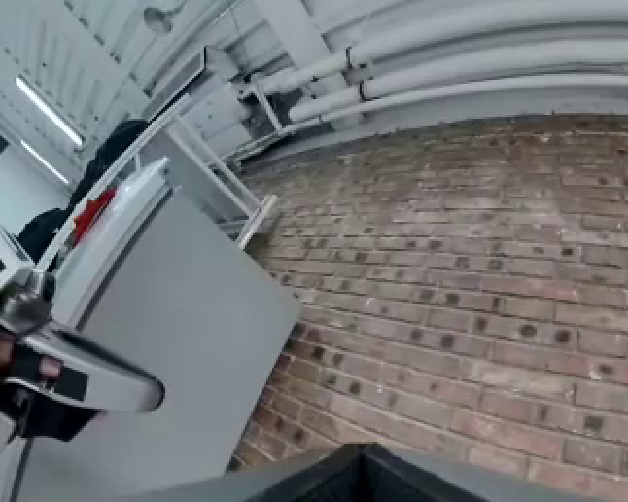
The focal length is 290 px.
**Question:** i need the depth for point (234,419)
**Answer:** ~0.698 m

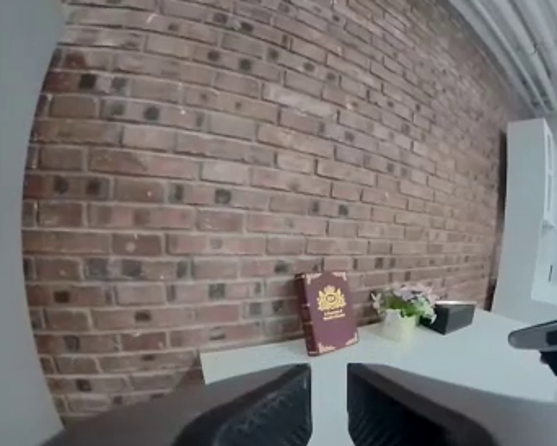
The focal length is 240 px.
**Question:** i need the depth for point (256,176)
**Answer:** ~0.633 m

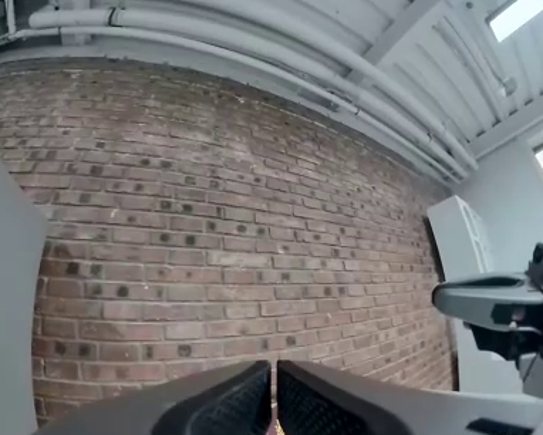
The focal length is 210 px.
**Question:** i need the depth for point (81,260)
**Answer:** ~0.509 m

